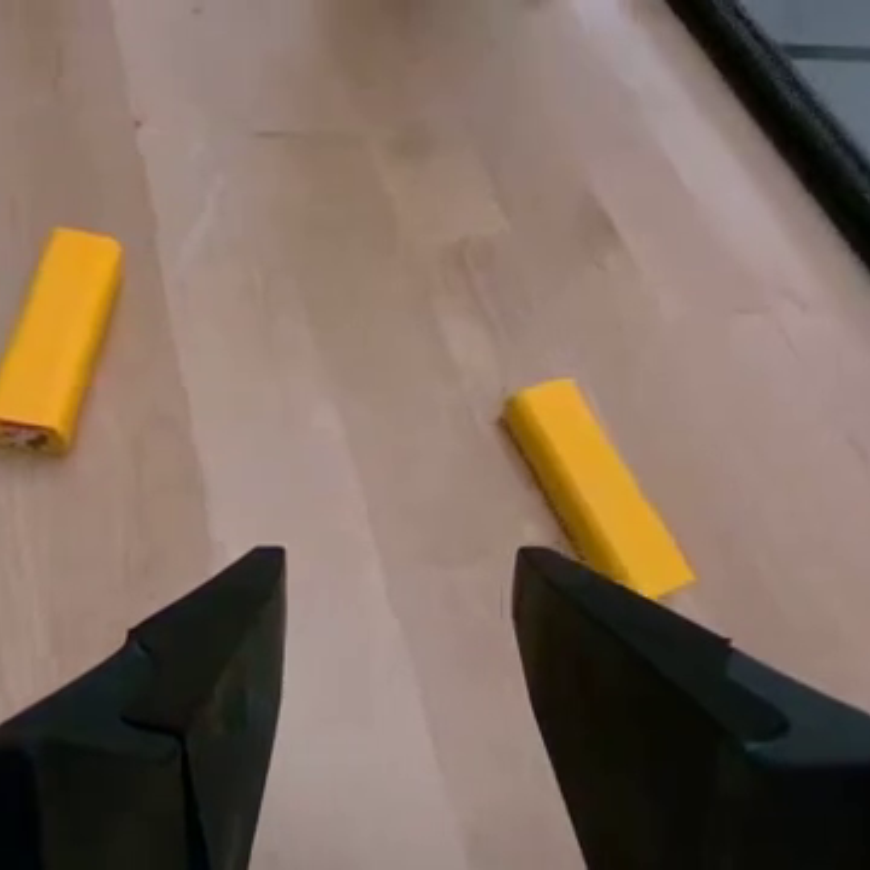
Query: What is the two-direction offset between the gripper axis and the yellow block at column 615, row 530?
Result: Go 7.3 cm right and 5.2 cm down.
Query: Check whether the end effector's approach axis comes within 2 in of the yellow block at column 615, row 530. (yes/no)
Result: No.
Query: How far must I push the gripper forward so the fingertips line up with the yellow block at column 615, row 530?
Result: 11.3 cm ahead.
